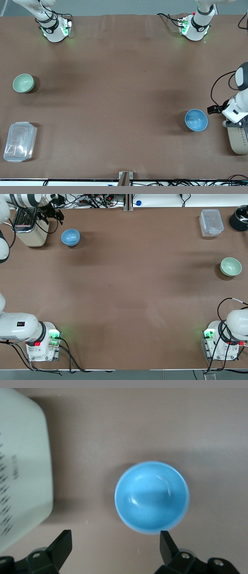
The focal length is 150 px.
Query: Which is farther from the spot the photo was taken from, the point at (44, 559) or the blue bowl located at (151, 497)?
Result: blue bowl located at (151, 497)
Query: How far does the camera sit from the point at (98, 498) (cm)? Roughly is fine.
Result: 33
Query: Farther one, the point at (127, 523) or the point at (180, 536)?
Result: point at (180, 536)
